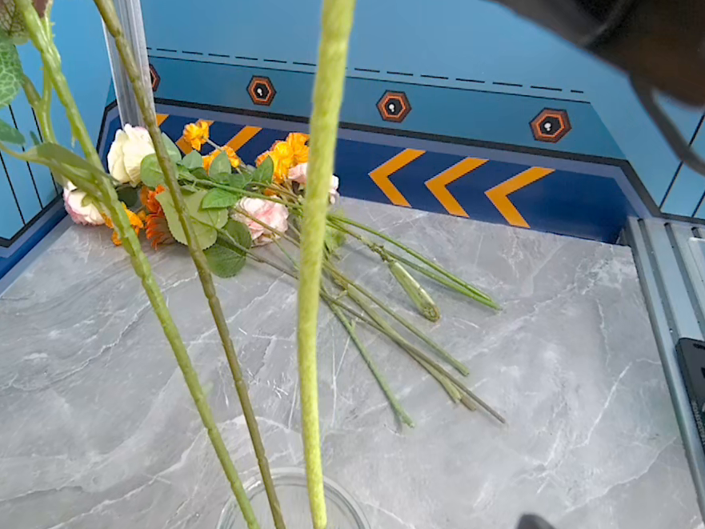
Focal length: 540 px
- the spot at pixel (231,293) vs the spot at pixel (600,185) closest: The spot at pixel (231,293)
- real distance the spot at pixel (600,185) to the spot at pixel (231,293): 50.3 centimetres
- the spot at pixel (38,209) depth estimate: 67.3 centimetres
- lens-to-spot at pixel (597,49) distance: 11.2 centimetres
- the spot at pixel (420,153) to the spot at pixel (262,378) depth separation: 26.6 centimetres
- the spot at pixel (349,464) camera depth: 48.0 centimetres
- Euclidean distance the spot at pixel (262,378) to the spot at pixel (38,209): 40.7 centimetres
